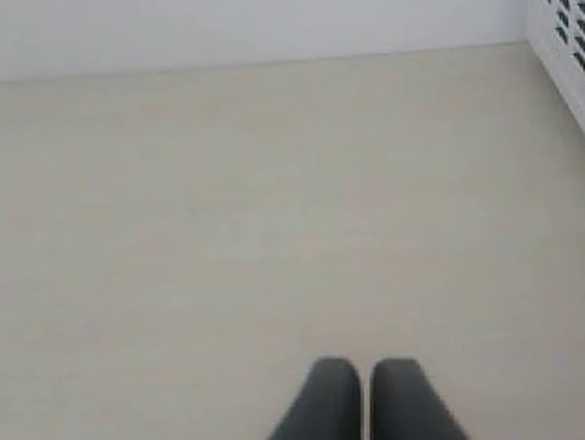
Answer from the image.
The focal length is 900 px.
farther from viewpoint point (335, 56) vs point (276, 350) = point (335, 56)
closest to lens, point (6, 129) or point (2, 256) = point (2, 256)
point (424, 407) distance from lens (mm) = 96
point (573, 173) depth from viewpoint (mm) = 499
estimated depth of point (442, 337) (mm) = 398
Euclidean point (276, 350)–point (573, 173) (mm) = 208
